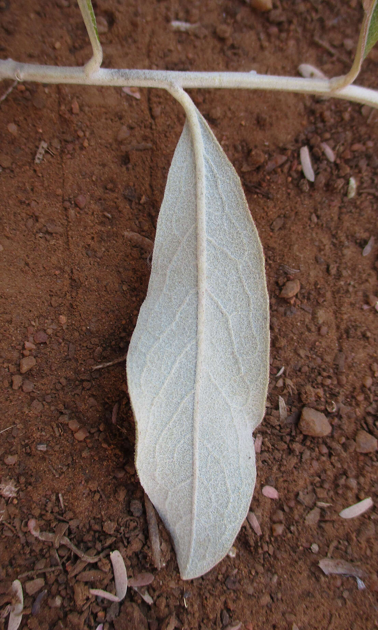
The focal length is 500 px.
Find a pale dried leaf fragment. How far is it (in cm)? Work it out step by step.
Position in the image: (202, 353)
Endpoints: (186, 96), (194, 576)
Size in the image = √((194 - 186)² + (576 - 96)²) = 480 px
Real size ≈ 9.2 cm
Depth = focal length · real size / size in the image = 500 · 9.2 / 480 = 9.6 cm
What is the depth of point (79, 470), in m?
0.103
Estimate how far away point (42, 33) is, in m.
0.116
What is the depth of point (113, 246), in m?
0.113
